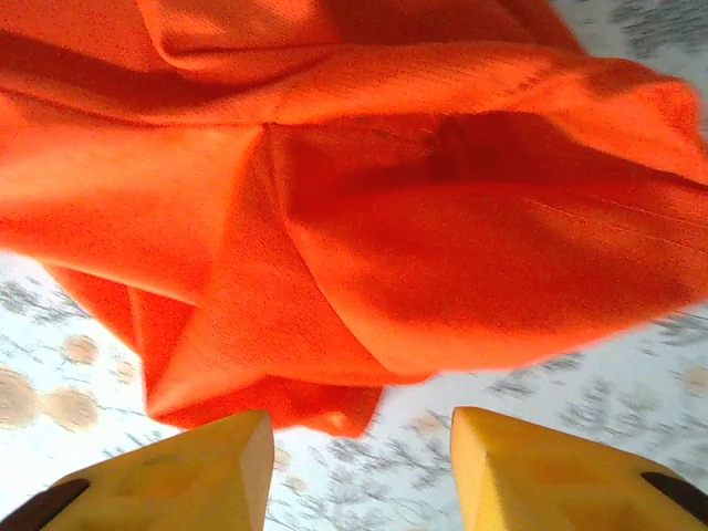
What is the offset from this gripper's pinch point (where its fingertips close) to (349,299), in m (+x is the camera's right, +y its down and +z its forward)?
(-0.004, -0.024, 0.054)

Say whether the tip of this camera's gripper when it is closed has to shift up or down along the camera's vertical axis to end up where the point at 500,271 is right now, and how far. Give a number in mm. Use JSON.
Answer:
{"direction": "up", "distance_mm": 33}

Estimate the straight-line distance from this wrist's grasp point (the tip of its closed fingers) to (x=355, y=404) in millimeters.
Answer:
131

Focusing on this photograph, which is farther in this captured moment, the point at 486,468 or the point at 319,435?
the point at 319,435

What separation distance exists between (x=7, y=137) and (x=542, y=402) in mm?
274

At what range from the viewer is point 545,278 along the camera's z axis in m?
0.14

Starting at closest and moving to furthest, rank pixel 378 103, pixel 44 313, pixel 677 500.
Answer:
pixel 677 500 → pixel 378 103 → pixel 44 313

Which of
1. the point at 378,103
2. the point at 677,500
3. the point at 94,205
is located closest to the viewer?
the point at 677,500

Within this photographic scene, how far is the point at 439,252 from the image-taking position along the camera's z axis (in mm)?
148

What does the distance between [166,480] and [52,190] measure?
154mm

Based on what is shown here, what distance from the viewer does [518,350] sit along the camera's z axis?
0.14m

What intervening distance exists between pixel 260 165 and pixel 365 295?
58mm

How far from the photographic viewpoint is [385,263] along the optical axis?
14.6 cm

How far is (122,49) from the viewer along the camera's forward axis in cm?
16.9

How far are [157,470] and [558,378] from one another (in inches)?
8.57

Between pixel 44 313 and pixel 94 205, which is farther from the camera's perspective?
pixel 44 313

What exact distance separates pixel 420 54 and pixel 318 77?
34 mm

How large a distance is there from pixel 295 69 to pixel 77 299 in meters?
0.16

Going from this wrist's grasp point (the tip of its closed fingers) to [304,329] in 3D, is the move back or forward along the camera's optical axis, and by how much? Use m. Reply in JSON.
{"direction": "forward", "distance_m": 0.060}

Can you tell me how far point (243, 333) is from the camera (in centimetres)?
15.4

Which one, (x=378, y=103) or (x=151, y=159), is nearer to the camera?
(x=378, y=103)

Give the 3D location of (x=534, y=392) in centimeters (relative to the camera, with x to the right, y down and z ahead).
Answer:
(9.7, 7.0, 23.5)

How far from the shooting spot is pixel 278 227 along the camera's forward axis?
150mm

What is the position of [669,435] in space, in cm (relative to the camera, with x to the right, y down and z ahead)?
(17.5, 9.5, 23.9)

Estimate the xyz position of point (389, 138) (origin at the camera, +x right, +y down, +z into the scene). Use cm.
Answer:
(1.2, -4.8, 16.4)

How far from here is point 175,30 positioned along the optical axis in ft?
0.48

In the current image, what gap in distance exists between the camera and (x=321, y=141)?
0.505 feet
